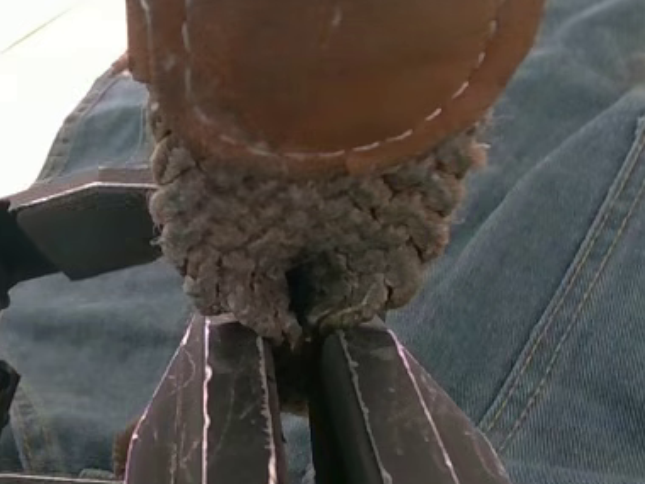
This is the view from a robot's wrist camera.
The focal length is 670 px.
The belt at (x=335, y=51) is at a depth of 62 mm.
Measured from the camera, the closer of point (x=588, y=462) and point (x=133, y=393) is point (x=588, y=462).
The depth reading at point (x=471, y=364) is 217 mm.
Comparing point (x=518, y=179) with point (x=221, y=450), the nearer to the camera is point (x=221, y=450).
